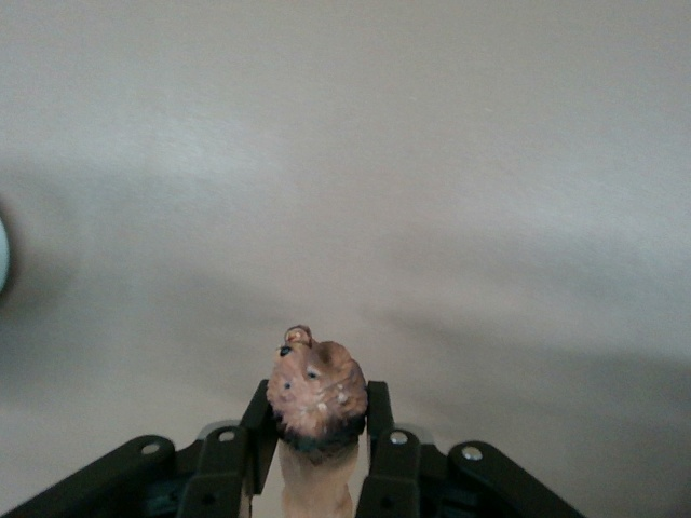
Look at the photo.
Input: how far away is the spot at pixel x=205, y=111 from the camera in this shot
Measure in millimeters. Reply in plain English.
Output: The spot at pixel x=205, y=111 has a depth from the camera of 277 millimetres.
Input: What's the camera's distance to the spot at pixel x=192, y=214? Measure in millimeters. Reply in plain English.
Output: Along the camera's viewing axis, the spot at pixel x=192, y=214 is 287 millimetres out.
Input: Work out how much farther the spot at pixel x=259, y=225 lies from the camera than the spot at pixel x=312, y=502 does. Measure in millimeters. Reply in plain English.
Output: The extra depth of the spot at pixel x=259, y=225 over the spot at pixel x=312, y=502 is 145 millimetres.
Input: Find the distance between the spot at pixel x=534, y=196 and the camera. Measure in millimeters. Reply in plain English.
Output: The spot at pixel x=534, y=196 has a depth from the camera of 269 millimetres.
